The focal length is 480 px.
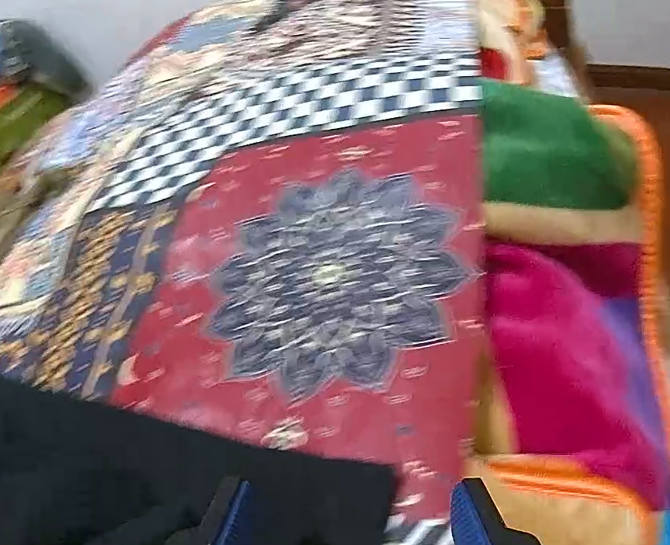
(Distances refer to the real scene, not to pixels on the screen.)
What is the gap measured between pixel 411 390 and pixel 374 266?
6.3 cm

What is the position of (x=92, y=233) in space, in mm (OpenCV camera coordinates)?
(-160, -33, 291)

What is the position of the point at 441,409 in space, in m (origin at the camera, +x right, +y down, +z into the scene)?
(0.038, 0.048, 0.164)

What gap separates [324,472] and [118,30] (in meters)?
1.809

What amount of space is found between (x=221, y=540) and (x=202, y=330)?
14.2 cm

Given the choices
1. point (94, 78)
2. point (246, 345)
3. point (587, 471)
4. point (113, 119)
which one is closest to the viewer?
point (587, 471)

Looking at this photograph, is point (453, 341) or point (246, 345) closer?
point (453, 341)

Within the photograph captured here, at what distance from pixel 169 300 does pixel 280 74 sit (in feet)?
0.728

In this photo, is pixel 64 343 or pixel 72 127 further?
pixel 72 127

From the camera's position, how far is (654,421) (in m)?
0.199

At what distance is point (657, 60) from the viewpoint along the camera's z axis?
3.934ft

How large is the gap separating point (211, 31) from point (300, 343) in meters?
0.611

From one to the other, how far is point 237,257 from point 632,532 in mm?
218

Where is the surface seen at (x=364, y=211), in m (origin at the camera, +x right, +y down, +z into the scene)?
(0.014, -0.030, 0.234)

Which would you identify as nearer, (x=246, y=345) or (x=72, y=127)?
(x=246, y=345)

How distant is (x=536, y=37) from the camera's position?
56.9 cm

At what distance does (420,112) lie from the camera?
0.268m

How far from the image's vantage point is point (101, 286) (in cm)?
25.6

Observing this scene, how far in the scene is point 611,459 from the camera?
161 millimetres

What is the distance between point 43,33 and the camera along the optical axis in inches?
55.48

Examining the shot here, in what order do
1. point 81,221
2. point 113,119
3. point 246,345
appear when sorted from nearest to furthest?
point 246,345
point 81,221
point 113,119

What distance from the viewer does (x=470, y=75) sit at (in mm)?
281

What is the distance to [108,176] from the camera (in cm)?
33.8
